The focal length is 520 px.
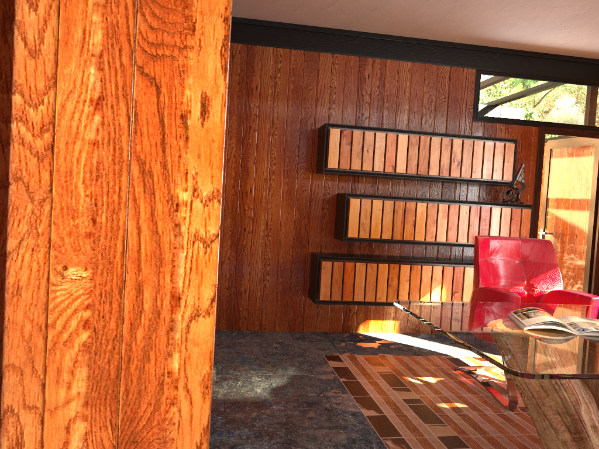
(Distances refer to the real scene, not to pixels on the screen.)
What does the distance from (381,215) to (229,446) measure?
7.83ft

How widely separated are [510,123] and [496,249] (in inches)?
65.2

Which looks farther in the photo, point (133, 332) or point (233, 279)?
point (233, 279)

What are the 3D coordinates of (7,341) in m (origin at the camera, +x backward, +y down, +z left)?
(-0.84, 0.19, 0.47)

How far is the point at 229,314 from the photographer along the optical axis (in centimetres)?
435

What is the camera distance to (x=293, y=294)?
14.5ft

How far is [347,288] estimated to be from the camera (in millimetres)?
4173

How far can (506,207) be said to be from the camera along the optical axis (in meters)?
4.39

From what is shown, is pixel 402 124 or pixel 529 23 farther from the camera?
pixel 402 124

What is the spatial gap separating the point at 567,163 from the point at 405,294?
242cm

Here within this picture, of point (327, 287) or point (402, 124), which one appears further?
point (402, 124)

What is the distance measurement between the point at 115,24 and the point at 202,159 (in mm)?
254

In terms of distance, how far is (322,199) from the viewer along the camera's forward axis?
4.42 m

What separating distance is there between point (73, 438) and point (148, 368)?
0.17m

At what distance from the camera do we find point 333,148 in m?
4.09

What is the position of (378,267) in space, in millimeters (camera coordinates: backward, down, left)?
(-4218, 350, -640)

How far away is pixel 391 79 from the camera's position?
447 centimetres

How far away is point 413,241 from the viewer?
427 cm

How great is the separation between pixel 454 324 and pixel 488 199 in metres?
2.79

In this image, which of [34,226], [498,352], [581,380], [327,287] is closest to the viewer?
[34,226]

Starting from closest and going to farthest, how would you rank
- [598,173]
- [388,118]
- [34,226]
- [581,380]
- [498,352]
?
[34,226], [498,352], [581,380], [388,118], [598,173]

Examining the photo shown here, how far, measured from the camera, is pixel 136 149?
86 centimetres

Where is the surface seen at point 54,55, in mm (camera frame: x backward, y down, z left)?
(-828, -269, 392)
